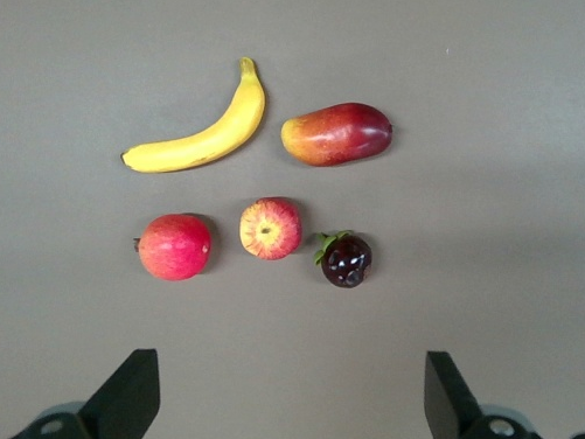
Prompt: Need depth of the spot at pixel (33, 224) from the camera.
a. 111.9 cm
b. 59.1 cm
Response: b

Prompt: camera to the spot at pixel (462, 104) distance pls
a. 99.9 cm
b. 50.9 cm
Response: b

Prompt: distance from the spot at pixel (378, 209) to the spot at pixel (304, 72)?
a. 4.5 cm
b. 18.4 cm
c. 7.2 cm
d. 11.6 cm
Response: b

